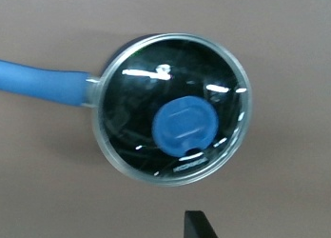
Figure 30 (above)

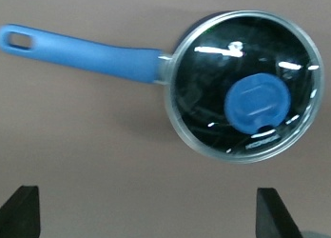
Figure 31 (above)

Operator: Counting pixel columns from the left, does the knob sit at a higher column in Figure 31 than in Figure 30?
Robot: Yes.
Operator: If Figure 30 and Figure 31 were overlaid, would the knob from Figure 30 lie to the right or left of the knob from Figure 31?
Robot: Left.
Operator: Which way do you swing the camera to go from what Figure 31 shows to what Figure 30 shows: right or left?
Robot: Right.
